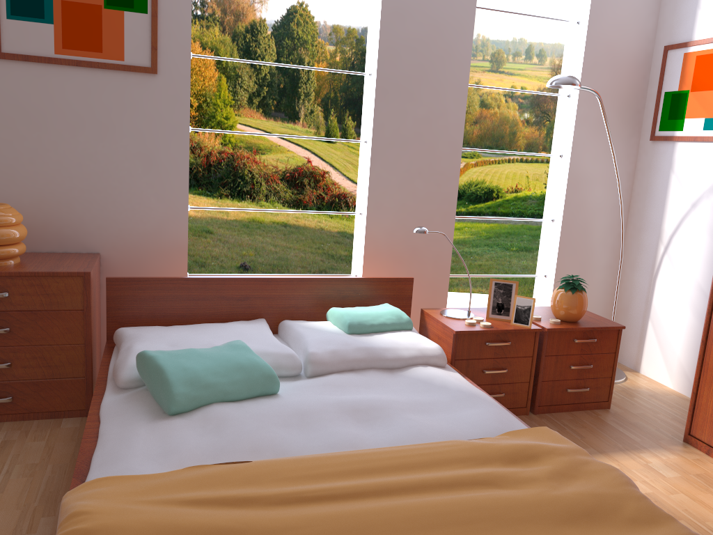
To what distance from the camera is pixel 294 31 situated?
492cm

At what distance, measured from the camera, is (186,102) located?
111 inches

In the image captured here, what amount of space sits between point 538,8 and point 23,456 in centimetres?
483

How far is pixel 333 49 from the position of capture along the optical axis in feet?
16.5

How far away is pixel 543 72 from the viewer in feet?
17.0

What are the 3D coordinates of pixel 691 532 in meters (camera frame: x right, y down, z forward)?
(0.80, 0.64, 1.48)

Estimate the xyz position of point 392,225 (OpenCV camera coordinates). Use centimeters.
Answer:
(19, -22, 326)

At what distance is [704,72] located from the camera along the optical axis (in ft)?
10.4

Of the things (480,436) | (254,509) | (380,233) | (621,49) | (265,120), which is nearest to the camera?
(254,509)

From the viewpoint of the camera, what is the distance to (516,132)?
5.27 metres

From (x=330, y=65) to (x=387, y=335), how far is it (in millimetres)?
3099

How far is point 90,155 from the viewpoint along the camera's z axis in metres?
2.76

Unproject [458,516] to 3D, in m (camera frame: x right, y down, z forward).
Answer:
(0.24, 0.59, 1.47)

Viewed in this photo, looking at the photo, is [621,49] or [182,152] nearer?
[182,152]

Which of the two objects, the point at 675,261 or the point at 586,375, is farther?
the point at 675,261

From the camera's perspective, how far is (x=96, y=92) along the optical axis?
2.71m

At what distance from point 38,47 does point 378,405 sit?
2052mm

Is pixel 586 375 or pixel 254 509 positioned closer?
pixel 254 509

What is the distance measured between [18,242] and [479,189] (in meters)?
3.79

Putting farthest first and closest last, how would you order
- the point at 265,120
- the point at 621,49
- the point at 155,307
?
the point at 265,120, the point at 621,49, the point at 155,307

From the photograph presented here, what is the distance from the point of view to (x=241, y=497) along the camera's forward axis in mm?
1471

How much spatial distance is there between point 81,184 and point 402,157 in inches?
60.8

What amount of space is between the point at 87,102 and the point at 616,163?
2654 mm
